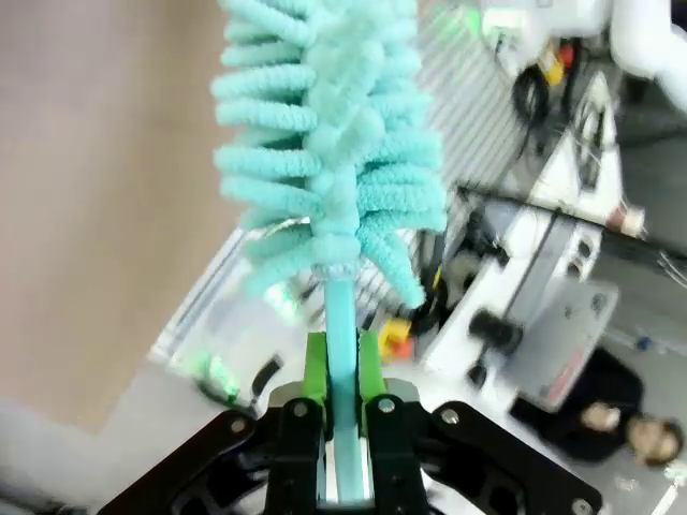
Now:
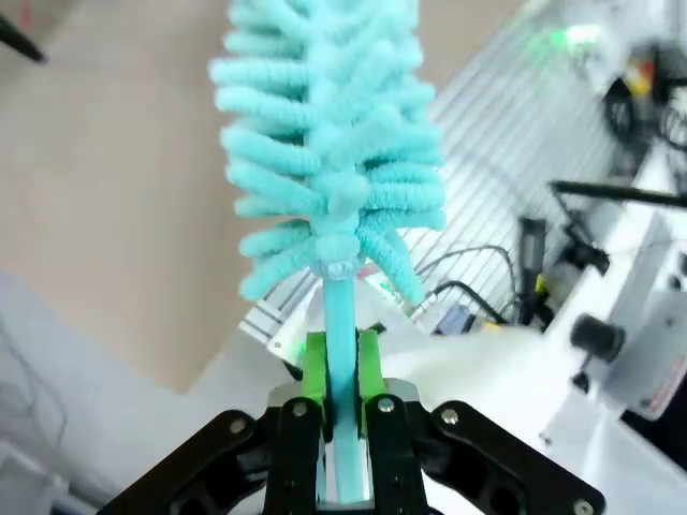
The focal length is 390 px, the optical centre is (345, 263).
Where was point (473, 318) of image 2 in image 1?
[373, 315]
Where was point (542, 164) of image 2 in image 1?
[447, 156]
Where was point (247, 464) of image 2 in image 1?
on the gripper
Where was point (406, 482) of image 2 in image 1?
on the gripper
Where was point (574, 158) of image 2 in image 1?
[479, 149]
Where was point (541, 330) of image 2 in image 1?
[438, 325]
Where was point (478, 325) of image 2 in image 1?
[378, 322]
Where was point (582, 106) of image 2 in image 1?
[493, 94]
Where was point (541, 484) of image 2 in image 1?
on the gripper
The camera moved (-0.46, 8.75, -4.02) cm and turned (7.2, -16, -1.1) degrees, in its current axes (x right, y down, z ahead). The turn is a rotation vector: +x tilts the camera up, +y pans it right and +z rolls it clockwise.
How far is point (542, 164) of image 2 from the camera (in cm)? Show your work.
In image 1: (447, 156)
Lens distortion: too large to triangulate
Depth ≈ 71.7 cm
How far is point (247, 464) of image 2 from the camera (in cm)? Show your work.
In image 1: it moves with the camera, so can't triangulate
Depth ≈ 9.4 cm
